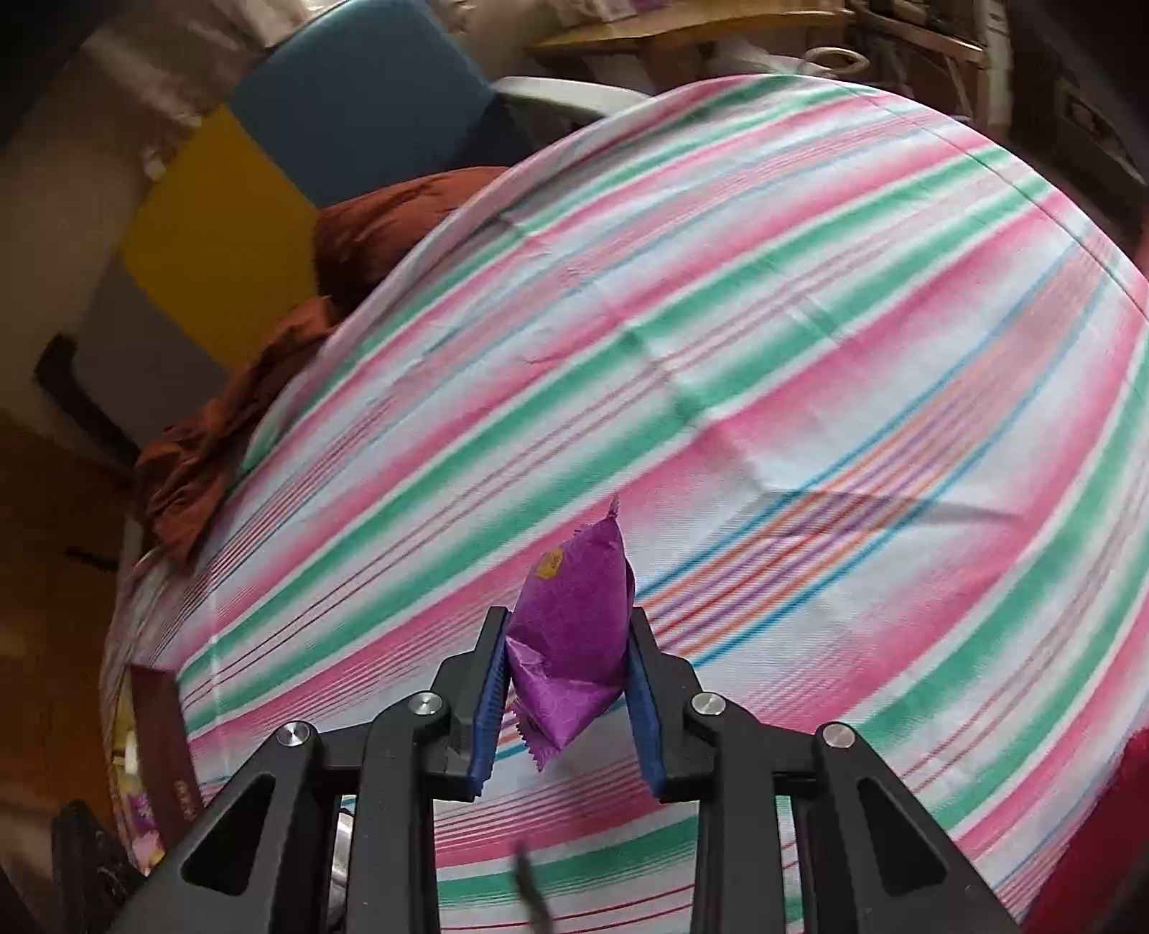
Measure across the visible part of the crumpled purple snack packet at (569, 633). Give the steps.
Actual size ≈ 2.9 cm
Endpoints: (506, 627), (629, 640)
Size in the image = sqrt((629 - 506)^2 + (640 - 627)^2) = 124 px
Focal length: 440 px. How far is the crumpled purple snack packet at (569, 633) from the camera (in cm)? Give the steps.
Depth = focal length * actual size / size in the image = 440 * 2.9 / 124 = 10.3 cm
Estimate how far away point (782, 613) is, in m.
0.122
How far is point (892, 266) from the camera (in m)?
0.140
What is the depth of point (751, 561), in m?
0.132
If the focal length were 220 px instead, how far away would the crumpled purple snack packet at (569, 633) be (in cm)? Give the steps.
Depth = focal length * actual size / size in the image = 220 * 2.9 / 124 = 5.1 cm
